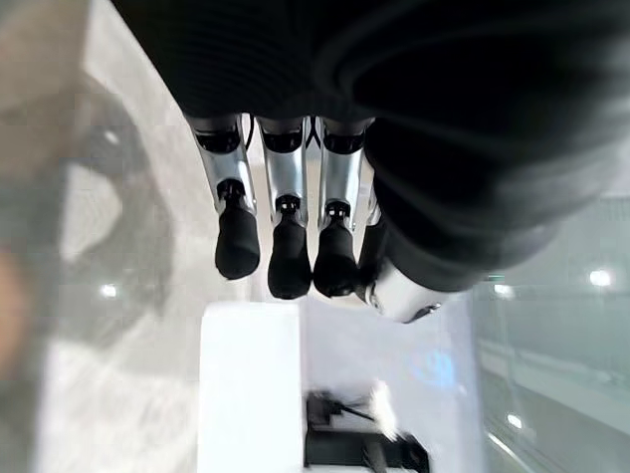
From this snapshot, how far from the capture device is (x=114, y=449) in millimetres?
118

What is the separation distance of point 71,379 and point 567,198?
0.491 feet

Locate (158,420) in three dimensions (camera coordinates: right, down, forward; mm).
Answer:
(-73, 86, 141)

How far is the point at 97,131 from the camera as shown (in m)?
0.125

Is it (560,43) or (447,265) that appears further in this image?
(447,265)

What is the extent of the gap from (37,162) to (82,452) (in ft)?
0.333

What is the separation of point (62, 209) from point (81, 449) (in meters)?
0.084

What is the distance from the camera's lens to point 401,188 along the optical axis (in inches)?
2.61

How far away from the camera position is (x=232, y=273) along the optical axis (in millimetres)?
131

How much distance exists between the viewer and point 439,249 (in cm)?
7.0

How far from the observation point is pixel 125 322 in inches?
5.12

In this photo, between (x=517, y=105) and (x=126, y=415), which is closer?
(x=517, y=105)

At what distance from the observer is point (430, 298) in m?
0.103

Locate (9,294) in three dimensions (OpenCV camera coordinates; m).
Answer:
(-0.094, 0.018, 0.095)

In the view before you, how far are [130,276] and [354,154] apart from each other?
108 millimetres

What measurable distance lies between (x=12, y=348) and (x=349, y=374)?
0.551 m

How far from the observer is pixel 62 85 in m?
0.115

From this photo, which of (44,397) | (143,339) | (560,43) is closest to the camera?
(560,43)

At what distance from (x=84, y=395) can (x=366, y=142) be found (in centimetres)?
12.9

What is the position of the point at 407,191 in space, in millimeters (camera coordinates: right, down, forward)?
(19, -9, 65)

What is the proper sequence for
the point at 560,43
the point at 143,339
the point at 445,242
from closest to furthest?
the point at 560,43
the point at 445,242
the point at 143,339

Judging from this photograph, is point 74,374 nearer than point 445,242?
No

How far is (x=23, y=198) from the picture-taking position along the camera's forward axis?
0.101 meters
